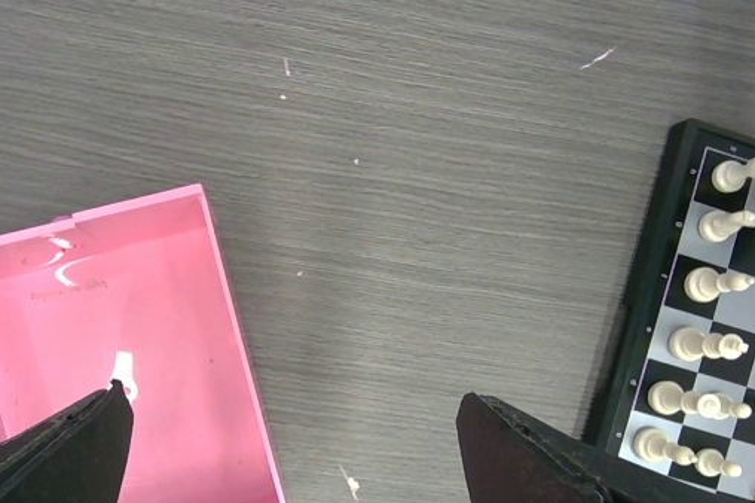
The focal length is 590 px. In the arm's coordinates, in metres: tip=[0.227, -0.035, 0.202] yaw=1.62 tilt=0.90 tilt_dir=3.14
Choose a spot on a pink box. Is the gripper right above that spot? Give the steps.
Pink box: at (14, 325)
Going straight down, the gripper lands at: (279, 375)
Gap right in the picture ≈ -0.149 m
Gap up in the picture ≈ 0.029 m
Picture right, in the arm's axes = (cos(yaw), sin(yaw)) = (cos(1.62), sin(1.62)) = (-0.049, 0.999)
Picture up, in the arm's axes = (-sin(yaw), cos(yaw)) = (-0.999, -0.049)
Move = gap right · picture right + gap up · picture up = -0.149 · (-0.049, 0.999) + 0.029 · (-0.999, -0.049) = (-0.022, -0.150) m
Goal = tip + move = (0.227, -0.035) + (-0.022, -0.150) = (0.205, -0.185) m
Distance to move = √((-0.022)² + (-0.150)²) = 0.152 m
Lined up (within 0.02 m)? 0.152 ≥ 0.02, so no
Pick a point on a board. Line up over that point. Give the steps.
Board: at (671, 250)
Going straight down, the gripper lands at: (279, 375)
Gap right in the picture ≈ 0.226 m
Gap up in the picture ≈ 0.072 m
Picture right, in the arm's axes = (cos(yaw), sin(yaw)) = (cos(1.62), sin(1.62)) = (-0.049, 0.999)
Picture up, in the arm's axes = (-sin(yaw), cos(yaw)) = (-0.999, -0.049)
Move = gap right · picture right + gap up · picture up = 0.226 · (-0.049, 0.999) + 0.072 · (-0.999, -0.049) = (-0.083, 0.222) m
Goal = tip + move = (0.227, -0.035) + (-0.083, 0.222) = (0.144, 0.187) m
Distance to move = √((-0.083)² + 0.222²) = 0.237 m
Already lined up (within 0.02 m)? 0.237 ≥ 0.02, so no
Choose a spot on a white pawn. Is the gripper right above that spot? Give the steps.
White pawn: at (703, 284)
Going straight down, the gripper lands at: (279, 375)
Gap right in the picture ≈ 0.241 m
Gap up in the picture ≈ 0.051 m
Picture right, in the arm's axes = (cos(yaw), sin(yaw)) = (cos(1.62), sin(1.62)) = (-0.049, 0.999)
Picture up, in the arm's axes = (-sin(yaw), cos(yaw)) = (-0.999, -0.049)
Move = gap right · picture right + gap up · picture up = 0.241 · (-0.049, 0.999) + 0.051 · (-0.999, -0.049) = (-0.063, 0.238) m
Goal = tip + move = (0.227, -0.035) + (-0.063, 0.238) = (0.164, 0.203) m
Distance to move = √((-0.063)² + 0.238²) = 0.246 m
Lined up (within 0.02 m)? 0.246 ≥ 0.02, so no
